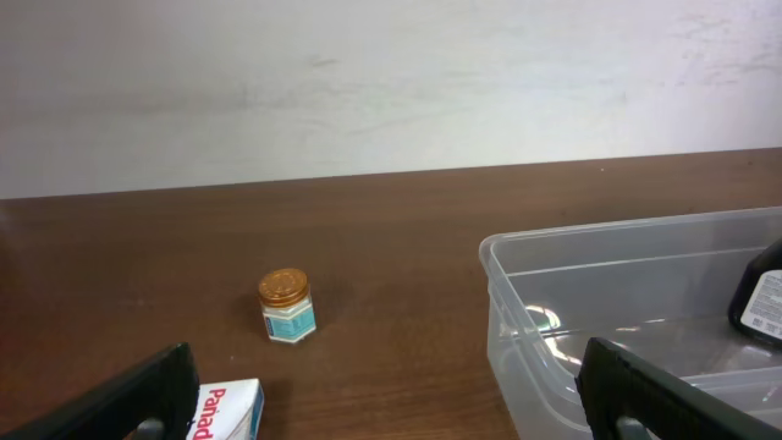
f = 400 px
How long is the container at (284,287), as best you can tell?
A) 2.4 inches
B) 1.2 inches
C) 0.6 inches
A) 2.4 inches
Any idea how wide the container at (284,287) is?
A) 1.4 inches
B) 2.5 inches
A) 1.4 inches
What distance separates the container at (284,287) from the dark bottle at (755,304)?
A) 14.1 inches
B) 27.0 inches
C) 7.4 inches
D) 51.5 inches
A) 14.1 inches
